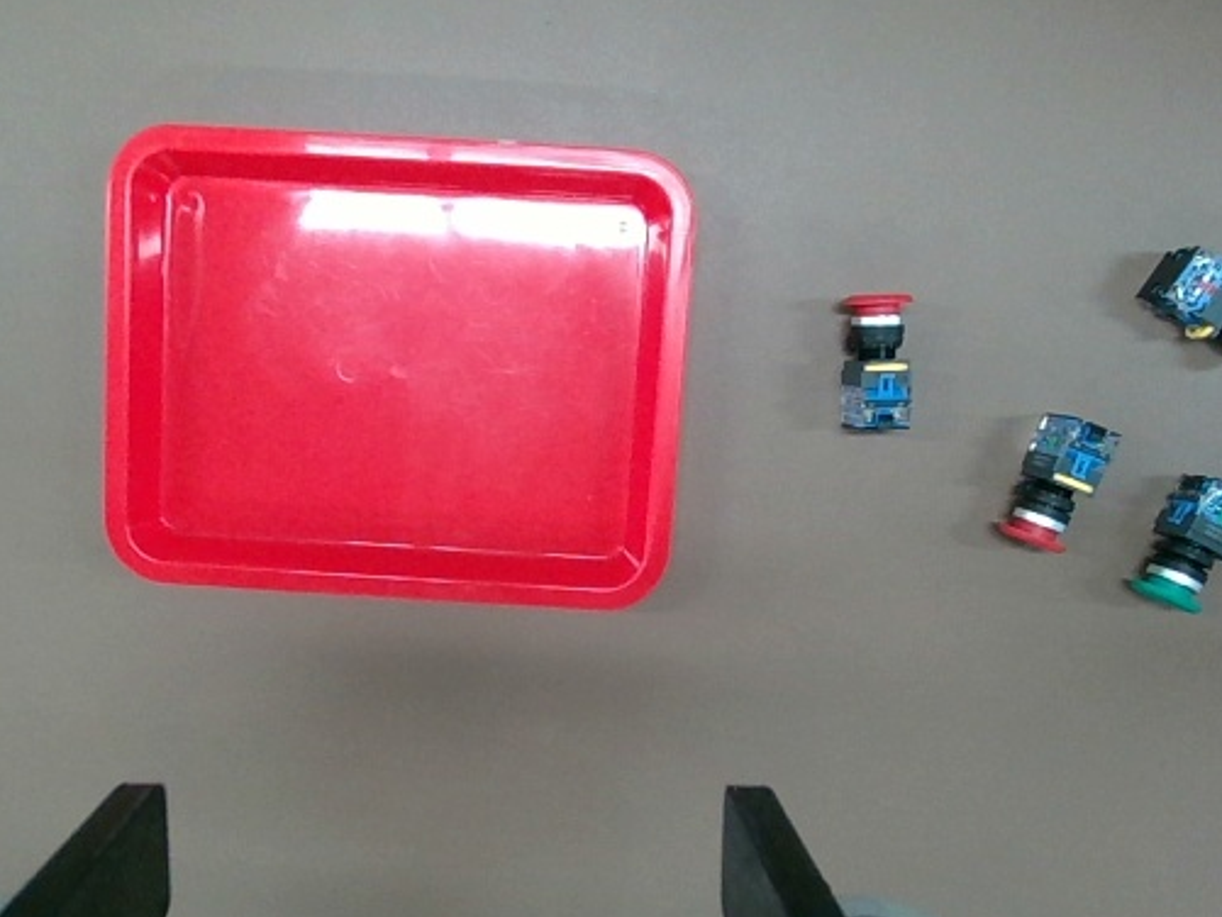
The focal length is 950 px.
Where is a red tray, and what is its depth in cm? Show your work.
Position in the image: (398, 352)
Edges: (109, 350), (681, 383)
Apparent span = sqrt((681 - 109)^2 + (383 - 350)^2) = 573 px
Actual span ≈ 33.1 cm
Distance = focal length * actual span / apparent span = 950 * 33.1 / 573 = 54.9 cm
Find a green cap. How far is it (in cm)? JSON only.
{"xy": [1164, 591], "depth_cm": 56.0}
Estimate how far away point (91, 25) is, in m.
0.547
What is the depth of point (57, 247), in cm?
56.4
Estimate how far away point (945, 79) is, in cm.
54.6
